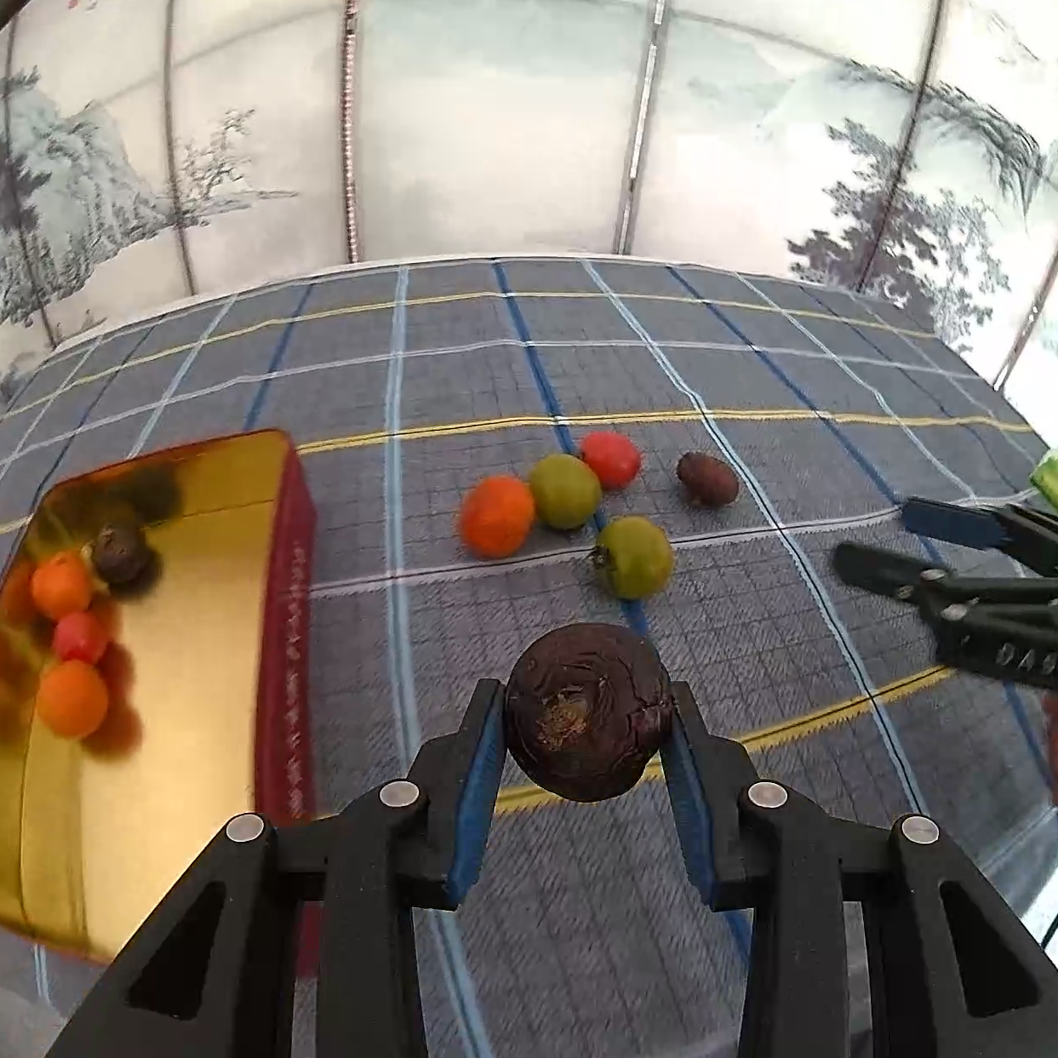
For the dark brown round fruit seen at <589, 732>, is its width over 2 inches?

Nope.

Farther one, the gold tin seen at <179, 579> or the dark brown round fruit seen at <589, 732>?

gold tin

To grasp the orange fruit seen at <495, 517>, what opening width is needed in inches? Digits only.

1.3

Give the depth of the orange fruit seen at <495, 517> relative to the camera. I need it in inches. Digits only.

8.7

